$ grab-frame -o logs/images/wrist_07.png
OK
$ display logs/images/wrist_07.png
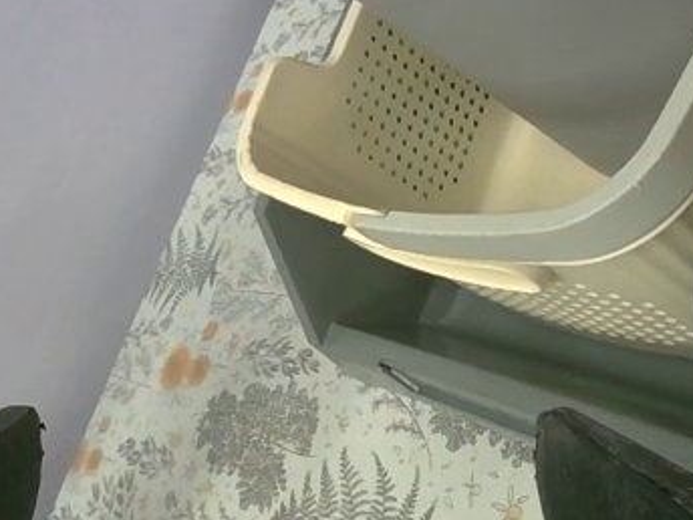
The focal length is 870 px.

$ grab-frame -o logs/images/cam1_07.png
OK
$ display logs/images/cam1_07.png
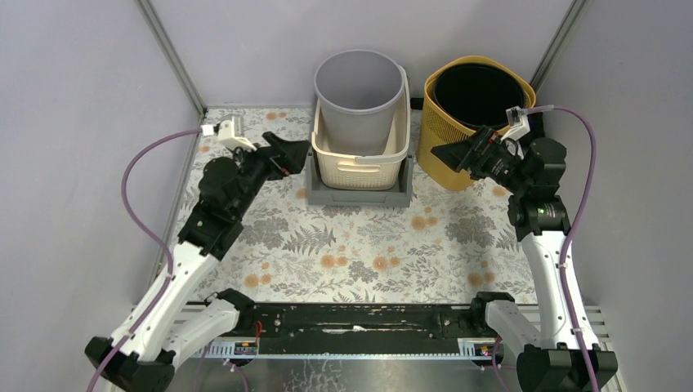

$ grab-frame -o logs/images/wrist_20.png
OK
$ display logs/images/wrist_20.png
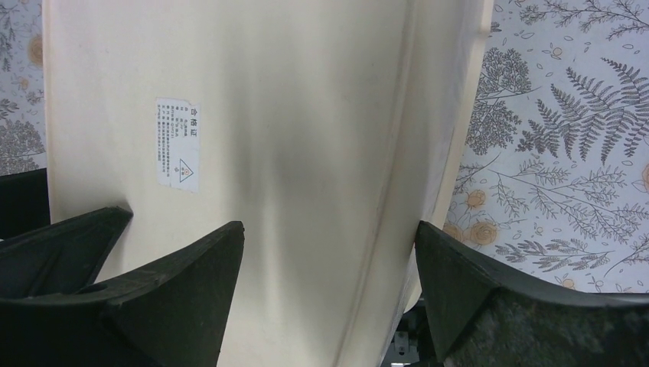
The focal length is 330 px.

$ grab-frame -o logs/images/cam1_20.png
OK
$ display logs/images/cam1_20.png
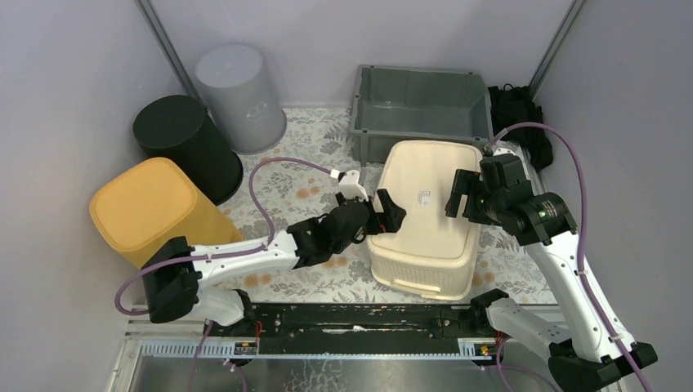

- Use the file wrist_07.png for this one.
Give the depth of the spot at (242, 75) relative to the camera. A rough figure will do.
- roughly 967 millimetres
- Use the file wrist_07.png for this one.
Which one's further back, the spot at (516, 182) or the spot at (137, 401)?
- the spot at (137, 401)
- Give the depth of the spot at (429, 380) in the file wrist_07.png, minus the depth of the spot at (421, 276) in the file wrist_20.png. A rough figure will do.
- 345 millimetres
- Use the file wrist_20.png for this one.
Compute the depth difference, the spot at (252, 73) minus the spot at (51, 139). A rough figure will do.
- roughly -59 millimetres
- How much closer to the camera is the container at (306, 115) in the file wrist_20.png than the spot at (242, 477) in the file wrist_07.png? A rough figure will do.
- 540 millimetres
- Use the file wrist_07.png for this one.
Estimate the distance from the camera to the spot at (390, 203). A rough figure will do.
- roughly 540 millimetres
